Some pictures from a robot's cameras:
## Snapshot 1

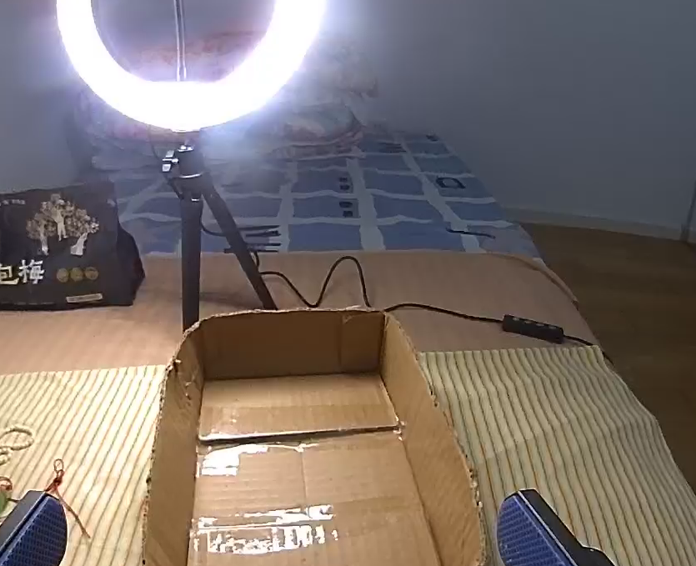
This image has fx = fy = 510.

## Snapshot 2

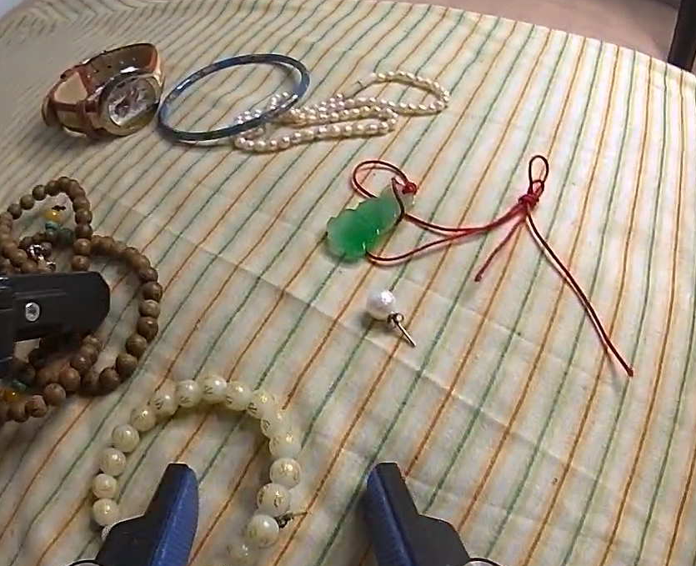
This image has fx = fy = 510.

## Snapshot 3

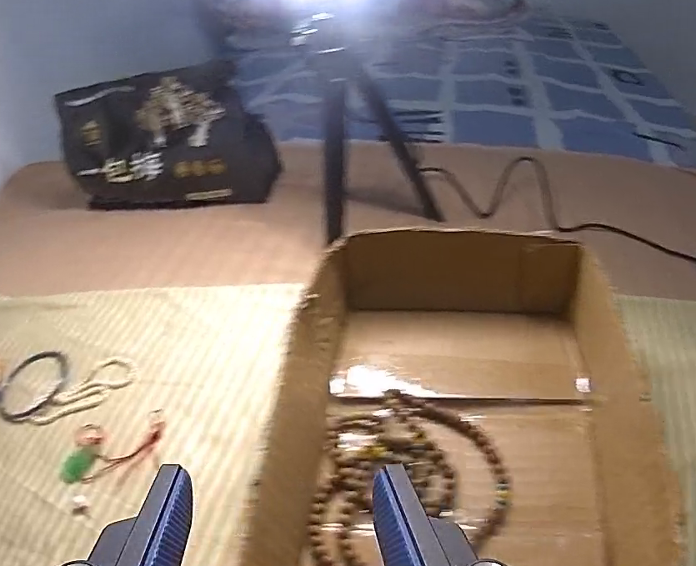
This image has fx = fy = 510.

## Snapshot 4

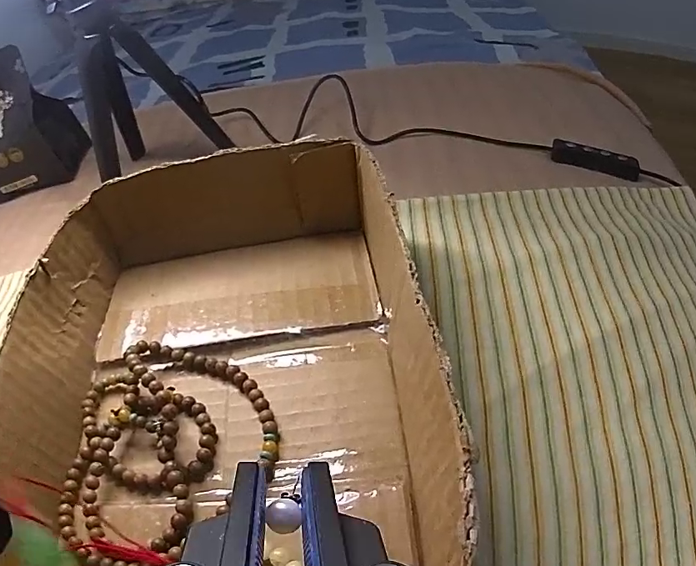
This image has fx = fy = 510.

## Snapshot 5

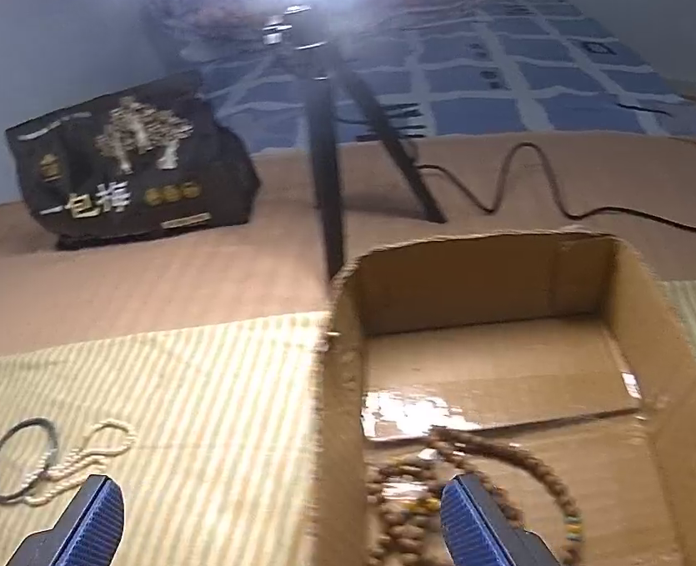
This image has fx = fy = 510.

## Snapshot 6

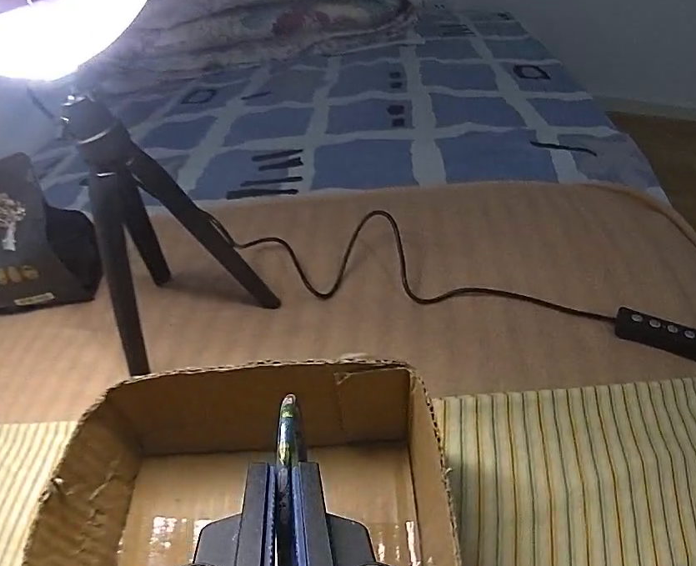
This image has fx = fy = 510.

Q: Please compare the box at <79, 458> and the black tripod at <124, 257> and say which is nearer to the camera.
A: The box.
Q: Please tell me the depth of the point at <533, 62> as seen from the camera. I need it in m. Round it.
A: 0.84 m.
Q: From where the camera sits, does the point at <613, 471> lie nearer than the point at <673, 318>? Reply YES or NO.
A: YES.
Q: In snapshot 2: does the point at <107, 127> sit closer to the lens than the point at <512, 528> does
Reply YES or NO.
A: NO.
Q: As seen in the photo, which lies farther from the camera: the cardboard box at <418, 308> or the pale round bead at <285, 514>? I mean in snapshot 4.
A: The cardboard box.
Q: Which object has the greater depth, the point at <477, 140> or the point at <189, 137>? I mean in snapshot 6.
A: The point at <189, 137>.
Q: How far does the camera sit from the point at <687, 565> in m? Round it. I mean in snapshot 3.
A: 0.19 m.
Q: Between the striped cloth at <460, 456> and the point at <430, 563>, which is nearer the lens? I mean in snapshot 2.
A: The point at <430, 563>.
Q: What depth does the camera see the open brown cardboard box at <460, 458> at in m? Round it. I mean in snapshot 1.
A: 0.28 m.
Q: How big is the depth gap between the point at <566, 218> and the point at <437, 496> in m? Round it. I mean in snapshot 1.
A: 1.54 m.
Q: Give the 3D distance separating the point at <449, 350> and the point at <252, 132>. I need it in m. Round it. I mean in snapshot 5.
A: 0.47 m.
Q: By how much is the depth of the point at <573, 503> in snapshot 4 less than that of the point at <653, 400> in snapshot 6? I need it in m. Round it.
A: 0.09 m.
